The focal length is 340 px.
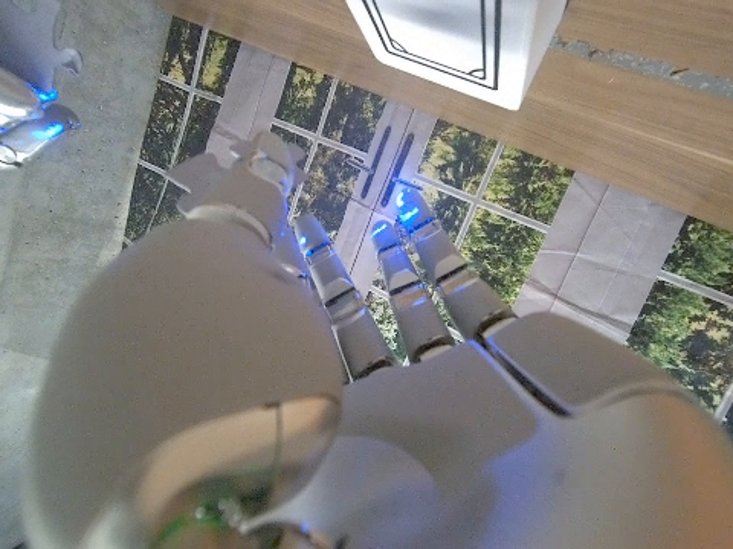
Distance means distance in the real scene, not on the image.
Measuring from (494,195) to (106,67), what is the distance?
85.6 cm

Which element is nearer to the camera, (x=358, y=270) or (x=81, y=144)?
(x=358, y=270)

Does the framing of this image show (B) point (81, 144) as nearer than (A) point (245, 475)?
No

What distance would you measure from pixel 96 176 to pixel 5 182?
160 mm

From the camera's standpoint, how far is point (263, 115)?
72.6 centimetres

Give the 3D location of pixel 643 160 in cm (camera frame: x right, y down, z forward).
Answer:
(31.4, -11.8, 38.6)

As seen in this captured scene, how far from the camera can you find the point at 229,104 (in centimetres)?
76.2

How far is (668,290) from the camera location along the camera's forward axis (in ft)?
1.51

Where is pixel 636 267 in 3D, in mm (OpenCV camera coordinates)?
(378, -9, 474)

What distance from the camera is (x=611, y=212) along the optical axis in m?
0.49

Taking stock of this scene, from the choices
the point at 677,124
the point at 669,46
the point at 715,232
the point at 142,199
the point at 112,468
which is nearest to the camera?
the point at 112,468

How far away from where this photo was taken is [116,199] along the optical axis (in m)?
0.89

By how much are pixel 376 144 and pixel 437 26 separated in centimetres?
44.2

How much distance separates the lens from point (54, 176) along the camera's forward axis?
766mm

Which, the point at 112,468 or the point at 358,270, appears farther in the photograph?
the point at 358,270

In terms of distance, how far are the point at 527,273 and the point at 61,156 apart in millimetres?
975

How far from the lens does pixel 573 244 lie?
50.3 cm

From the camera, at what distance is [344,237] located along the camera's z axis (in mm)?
645

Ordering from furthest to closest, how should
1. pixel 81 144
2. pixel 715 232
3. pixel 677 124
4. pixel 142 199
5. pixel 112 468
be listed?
pixel 142 199 > pixel 81 144 > pixel 715 232 > pixel 677 124 > pixel 112 468

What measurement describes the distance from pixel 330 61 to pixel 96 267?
0.80m

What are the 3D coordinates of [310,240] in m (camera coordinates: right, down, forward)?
(-0.028, -0.016, 0.170)

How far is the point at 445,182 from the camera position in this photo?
1.890ft

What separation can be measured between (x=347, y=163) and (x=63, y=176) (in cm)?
65.6
